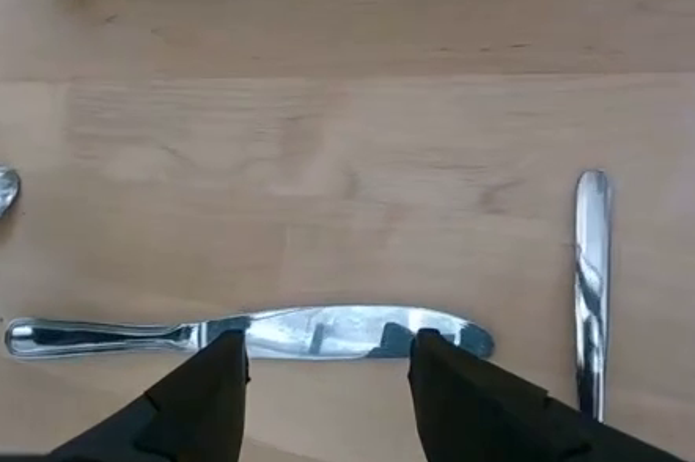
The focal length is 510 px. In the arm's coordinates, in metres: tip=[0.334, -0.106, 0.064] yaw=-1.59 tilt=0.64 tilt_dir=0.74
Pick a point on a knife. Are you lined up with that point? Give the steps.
Knife: pixel (319, 332)
Spot straight below the gripper: (405, 327)
Error right in the picture ~ -0.030 m
Error up in the picture ~ -0.003 m
Picture right, in the arm's axes = (cos(yaw), sin(yaw)) = (cos(-1.59), sin(-1.59)) = (-0.019, -1.000)
Picture up, in the arm's axes = (-sin(yaw), cos(yaw)) = (1.000, -0.019)
Move = error right * picture right + error up * picture up = -0.030 * (-0.019, -1.000) + (-0.003) * (1.000, -0.019) = (-0.002, 0.030) m
Goal = tip + move = (0.334, -0.106) + (-0.002, 0.030) = (0.332, -0.076) m
Length of the move = sqrt((-0.002)**2 + 0.030**2) = 0.030 m
Lined up (within 0.02 m)? 0.030 >= 0.02, so no
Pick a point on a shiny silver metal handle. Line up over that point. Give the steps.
Shiny silver metal handle: pixel (36, 338)
Spot straight below the gripper: (405, 327)
Error right in the picture ~ -0.166 m
Error up in the picture ~ -0.009 m
Picture right, in the arm's axes = (cos(yaw), sin(yaw)) = (cos(-1.59), sin(-1.59)) = (-0.019, -1.000)
Picture up, in the arm's axes = (-sin(yaw), cos(yaw)) = (1.000, -0.019)
Move = error right * picture right + error up * picture up = -0.166 * (-0.019, -1.000) + (-0.009) * (1.000, -0.019) = (-0.006, 0.166) m
Goal = tip + move = (0.334, -0.106) + (-0.006, 0.166) = (0.328, 0.060) m
Length of the move = sqrt((-0.006)**2 + 0.166**2) = 0.166 m
Lined up before the move (within 0.02 m)? 0.166 >= 0.02, so no
